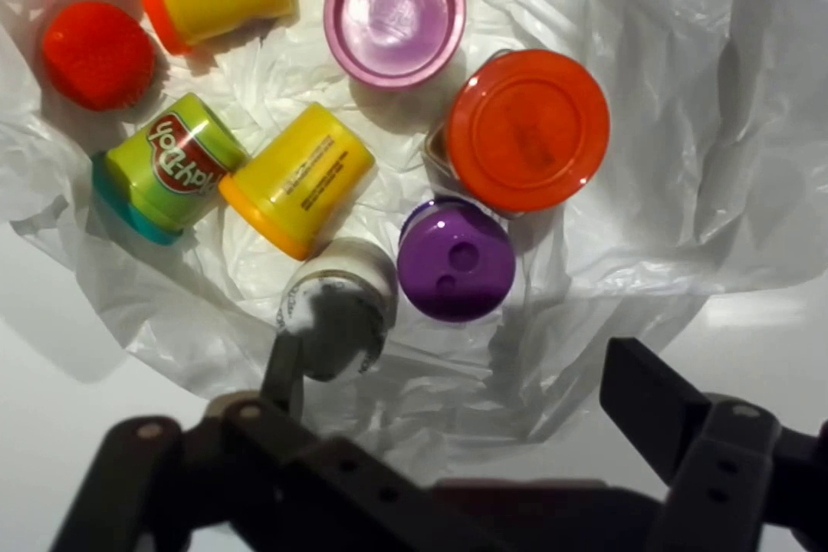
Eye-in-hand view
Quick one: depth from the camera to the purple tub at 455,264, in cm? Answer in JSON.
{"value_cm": 21.7}
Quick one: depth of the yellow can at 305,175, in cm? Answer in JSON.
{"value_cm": 23.1}
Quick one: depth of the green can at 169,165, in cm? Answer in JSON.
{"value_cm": 23.7}
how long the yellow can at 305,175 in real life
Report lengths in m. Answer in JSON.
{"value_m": 0.056}
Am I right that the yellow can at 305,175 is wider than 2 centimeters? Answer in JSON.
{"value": true}
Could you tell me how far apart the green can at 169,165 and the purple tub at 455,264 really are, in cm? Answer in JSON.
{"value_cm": 12.6}
